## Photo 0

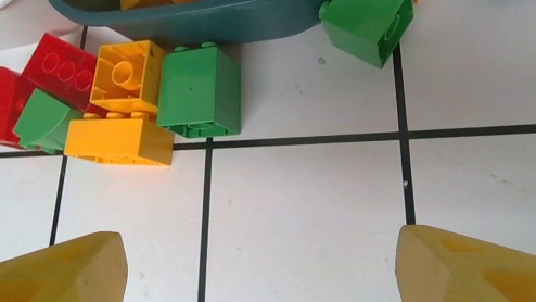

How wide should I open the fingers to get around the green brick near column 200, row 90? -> 4 cm
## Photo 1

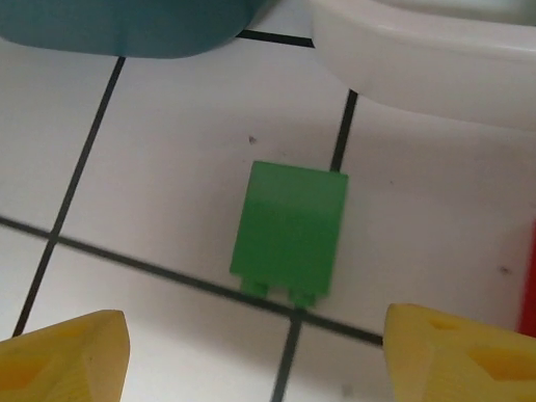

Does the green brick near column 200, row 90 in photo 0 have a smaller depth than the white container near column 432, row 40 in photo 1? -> No
